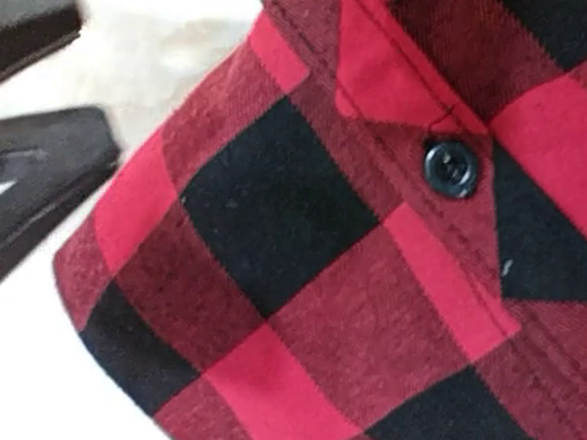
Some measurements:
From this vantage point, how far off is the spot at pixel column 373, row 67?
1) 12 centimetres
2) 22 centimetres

1) 12 centimetres

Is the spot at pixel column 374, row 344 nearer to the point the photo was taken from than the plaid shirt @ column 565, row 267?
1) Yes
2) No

2) No

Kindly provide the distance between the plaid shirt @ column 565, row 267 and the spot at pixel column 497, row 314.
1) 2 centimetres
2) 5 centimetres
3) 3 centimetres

1) 2 centimetres

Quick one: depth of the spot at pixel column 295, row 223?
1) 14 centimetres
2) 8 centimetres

1) 14 centimetres

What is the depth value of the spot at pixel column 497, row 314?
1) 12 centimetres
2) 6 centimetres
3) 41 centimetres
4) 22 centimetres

1) 12 centimetres

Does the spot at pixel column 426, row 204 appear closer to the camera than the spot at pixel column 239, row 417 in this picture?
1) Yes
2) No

1) Yes

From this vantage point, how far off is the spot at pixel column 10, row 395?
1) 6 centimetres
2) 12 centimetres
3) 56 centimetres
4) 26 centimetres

4) 26 centimetres

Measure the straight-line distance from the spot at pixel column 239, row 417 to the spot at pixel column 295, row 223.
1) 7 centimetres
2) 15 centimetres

1) 7 centimetres

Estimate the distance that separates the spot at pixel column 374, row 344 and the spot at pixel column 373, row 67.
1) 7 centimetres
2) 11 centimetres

1) 7 centimetres

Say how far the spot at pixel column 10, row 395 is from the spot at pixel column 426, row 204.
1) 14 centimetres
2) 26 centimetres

2) 26 centimetres

